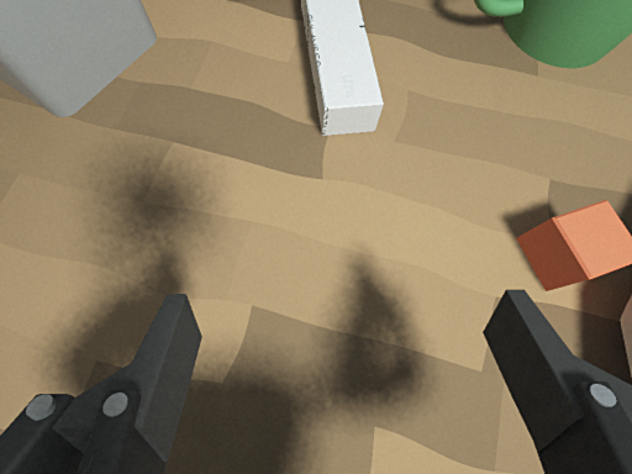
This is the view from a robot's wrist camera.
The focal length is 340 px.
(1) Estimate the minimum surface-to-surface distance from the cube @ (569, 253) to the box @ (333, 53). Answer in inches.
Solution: 4.2
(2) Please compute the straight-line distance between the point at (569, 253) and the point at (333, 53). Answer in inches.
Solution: 6.7
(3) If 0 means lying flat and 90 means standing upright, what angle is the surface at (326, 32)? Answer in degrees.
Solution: 0
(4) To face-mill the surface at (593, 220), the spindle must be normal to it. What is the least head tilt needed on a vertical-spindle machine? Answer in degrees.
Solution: 0
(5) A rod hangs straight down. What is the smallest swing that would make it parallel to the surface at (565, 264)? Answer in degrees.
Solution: 0
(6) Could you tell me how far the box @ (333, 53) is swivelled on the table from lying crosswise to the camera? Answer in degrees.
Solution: 82
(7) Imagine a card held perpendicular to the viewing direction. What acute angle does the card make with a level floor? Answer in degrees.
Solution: 20
